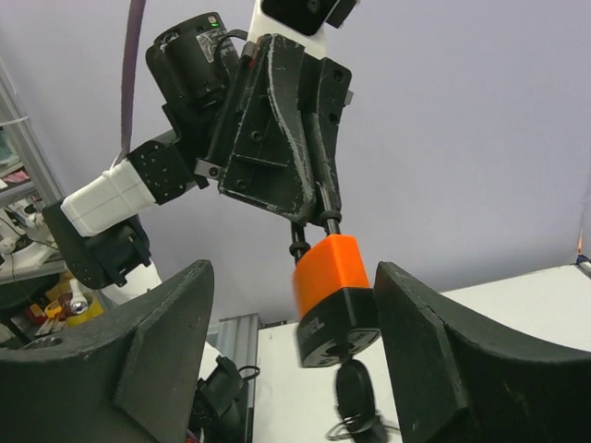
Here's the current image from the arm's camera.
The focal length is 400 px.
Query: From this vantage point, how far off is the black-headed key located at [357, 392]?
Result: roughly 13.4 centimeters
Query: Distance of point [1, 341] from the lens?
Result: roughly 227.6 centimeters
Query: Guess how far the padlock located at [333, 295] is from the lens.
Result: roughly 14.5 centimeters
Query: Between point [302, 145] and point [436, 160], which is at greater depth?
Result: point [436, 160]
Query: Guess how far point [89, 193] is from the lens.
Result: roughly 45.6 centimeters
